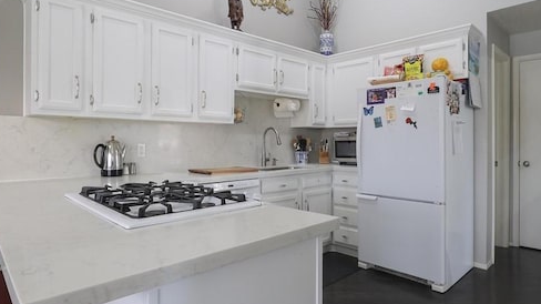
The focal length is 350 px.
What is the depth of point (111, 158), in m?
2.576
